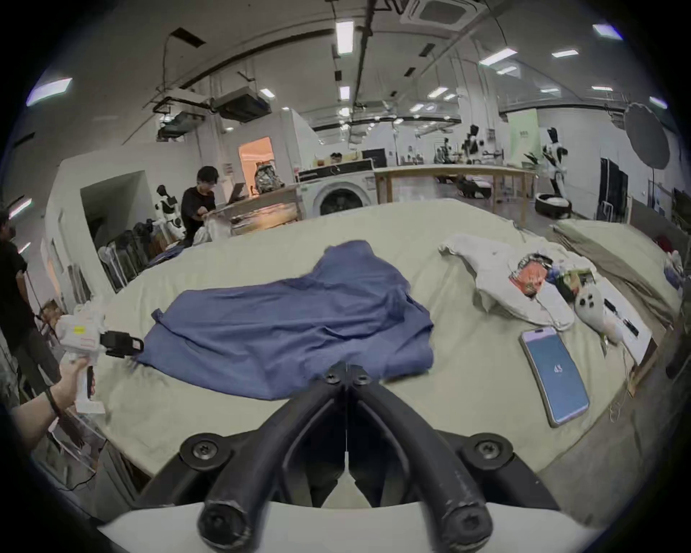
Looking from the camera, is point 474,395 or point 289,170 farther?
point 289,170

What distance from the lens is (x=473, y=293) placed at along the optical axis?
1.078 ft

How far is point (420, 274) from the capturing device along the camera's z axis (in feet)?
1.358

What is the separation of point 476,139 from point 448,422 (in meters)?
4.601

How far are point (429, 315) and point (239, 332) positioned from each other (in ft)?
1.129

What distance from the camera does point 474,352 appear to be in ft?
0.760

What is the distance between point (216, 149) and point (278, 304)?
6862mm

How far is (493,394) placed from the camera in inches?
6.81

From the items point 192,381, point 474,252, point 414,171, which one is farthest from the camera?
point 414,171

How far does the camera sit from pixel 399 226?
2.301 feet

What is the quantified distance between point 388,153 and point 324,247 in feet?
26.967

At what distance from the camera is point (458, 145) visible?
5048 millimetres

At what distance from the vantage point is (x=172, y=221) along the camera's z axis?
9.580 ft

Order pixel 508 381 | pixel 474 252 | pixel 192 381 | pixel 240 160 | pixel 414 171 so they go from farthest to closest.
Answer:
1. pixel 240 160
2. pixel 414 171
3. pixel 474 252
4. pixel 192 381
5. pixel 508 381

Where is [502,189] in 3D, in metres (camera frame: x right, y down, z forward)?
(3.521, -1.951, 3.441)

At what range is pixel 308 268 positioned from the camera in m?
0.536

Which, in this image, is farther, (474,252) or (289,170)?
(289,170)

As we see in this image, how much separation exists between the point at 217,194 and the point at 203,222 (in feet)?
15.634

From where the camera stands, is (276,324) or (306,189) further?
(306,189)

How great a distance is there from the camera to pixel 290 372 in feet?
0.871

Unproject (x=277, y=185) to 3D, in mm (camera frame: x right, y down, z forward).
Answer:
(-621, -828, 1685)

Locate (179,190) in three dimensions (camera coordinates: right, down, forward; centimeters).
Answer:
(-456.1, -235.8, 407.7)

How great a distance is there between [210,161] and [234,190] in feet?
16.549
